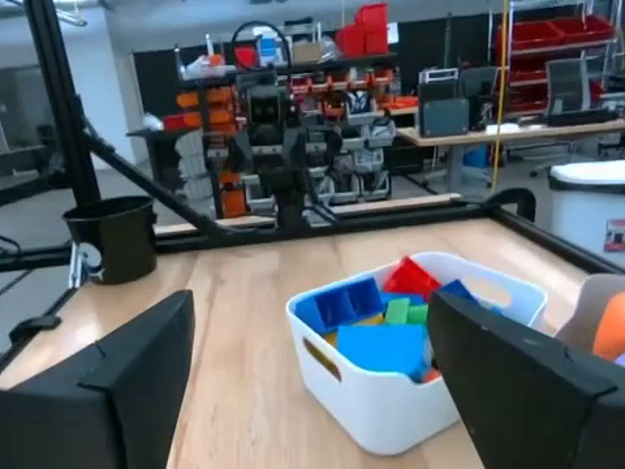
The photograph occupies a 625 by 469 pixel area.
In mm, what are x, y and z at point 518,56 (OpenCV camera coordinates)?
(1809, -1570, 3894)

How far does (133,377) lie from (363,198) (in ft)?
7.806

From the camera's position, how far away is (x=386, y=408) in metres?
0.297

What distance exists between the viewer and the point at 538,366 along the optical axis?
7.2 centimetres

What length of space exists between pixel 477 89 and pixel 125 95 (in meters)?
3.563

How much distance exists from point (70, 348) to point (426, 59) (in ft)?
14.623

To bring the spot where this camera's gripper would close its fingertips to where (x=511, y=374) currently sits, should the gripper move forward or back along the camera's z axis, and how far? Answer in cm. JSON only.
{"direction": "back", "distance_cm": 3.1}

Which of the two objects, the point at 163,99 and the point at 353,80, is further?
the point at 163,99

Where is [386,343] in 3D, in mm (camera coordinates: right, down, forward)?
(53, 80, 315)

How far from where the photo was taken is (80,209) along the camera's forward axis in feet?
2.213

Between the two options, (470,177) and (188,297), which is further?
(470,177)

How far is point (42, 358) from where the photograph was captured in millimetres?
464

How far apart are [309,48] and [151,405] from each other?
241.2 cm

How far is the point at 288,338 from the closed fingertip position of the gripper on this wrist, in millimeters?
382

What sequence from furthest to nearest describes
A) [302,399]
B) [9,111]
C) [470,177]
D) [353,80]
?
[9,111], [470,177], [353,80], [302,399]

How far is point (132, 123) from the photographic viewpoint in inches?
174.81

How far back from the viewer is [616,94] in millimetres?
2941

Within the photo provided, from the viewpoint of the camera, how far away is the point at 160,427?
0.079 metres

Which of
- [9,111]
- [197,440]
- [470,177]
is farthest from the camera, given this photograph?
[9,111]

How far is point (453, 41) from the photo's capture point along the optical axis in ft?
13.921

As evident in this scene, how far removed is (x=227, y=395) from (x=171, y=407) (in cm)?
33.4

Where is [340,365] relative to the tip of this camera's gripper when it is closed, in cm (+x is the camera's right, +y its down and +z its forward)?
(1.9, 7.5, 19.8)

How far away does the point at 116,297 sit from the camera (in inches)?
23.71

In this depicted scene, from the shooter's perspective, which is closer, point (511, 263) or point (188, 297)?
point (188, 297)

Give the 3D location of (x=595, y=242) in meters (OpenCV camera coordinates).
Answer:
(1.279, 0.039, 2.029)

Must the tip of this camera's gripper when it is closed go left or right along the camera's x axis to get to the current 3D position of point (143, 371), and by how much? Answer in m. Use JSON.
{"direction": "left", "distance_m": 0.030}

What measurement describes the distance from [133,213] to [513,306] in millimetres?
513
